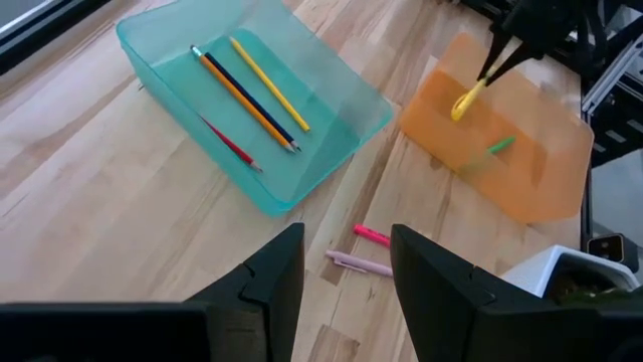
Viewing this photo on a small screen that starts at the top and scrolls down, which of the yellow stick near (x=239, y=49) or the pink pen near (x=345, y=260) comes into view first? Answer: the yellow stick
Suppose a gust pushed the yellow stick near (x=239, y=49) rightward in the camera's view. Would that bring it nearer to the pink pen near (x=345, y=260) side to side? Answer: yes
Suppose the pink pen near (x=345, y=260) gets packed so it sits right over the yellow stick near (x=239, y=49). In the photo, does the pink pen near (x=345, y=260) move right or left? Answer: left
